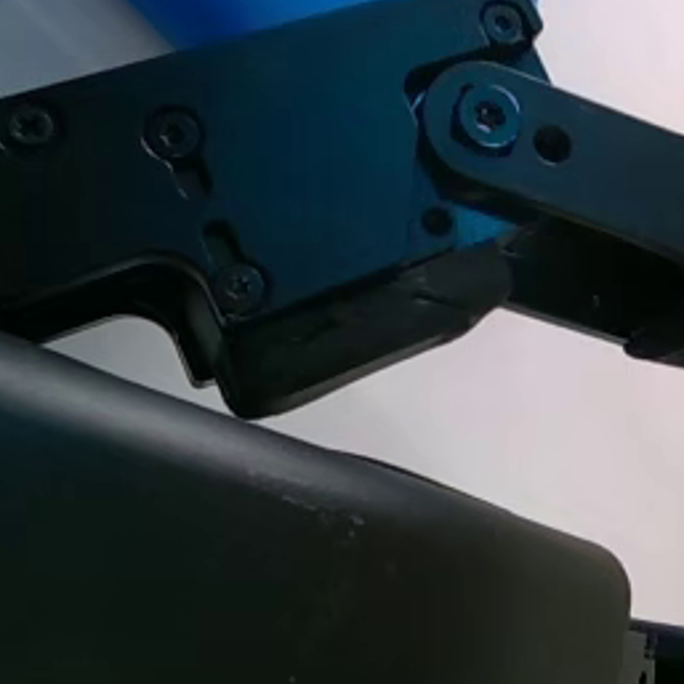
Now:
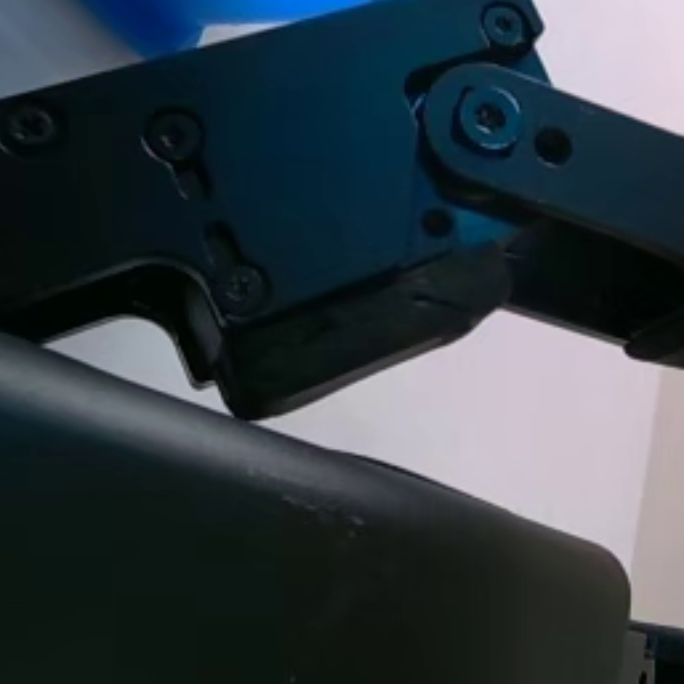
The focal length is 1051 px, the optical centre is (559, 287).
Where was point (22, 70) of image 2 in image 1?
hidden
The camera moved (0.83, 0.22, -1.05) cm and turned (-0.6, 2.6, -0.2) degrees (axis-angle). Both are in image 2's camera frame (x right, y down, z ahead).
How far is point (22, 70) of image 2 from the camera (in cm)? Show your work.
Match in image 1: hidden, so can't triangulate
Depth ≈ 20.7 cm
